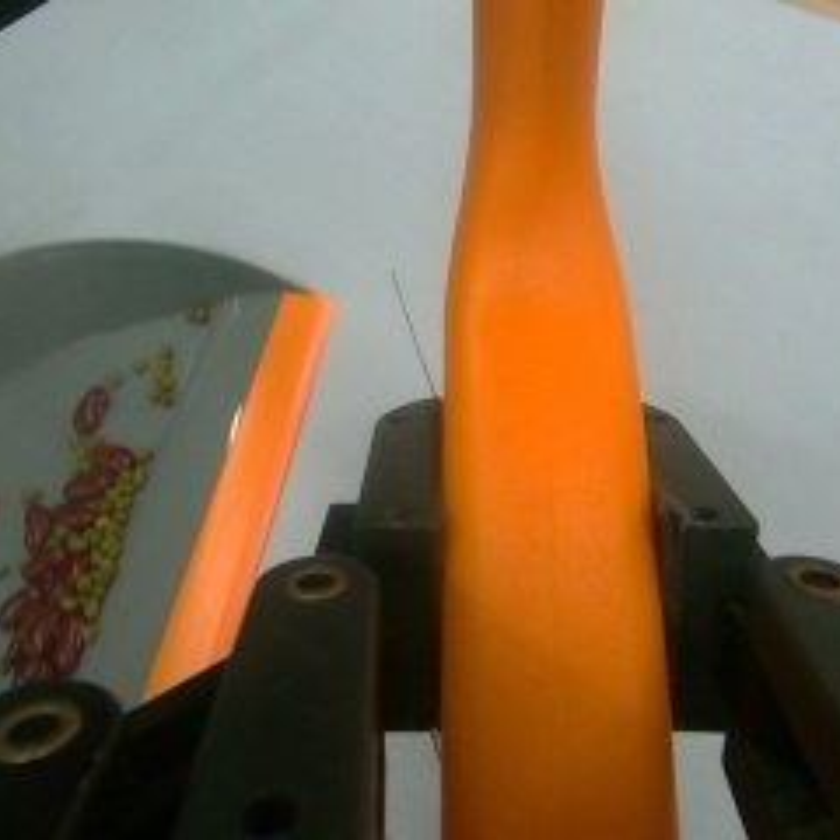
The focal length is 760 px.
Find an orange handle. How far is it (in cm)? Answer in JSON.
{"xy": [554, 715], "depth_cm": 7.3}
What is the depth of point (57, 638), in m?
0.21
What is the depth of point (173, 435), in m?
0.24
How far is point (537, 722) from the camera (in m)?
0.07
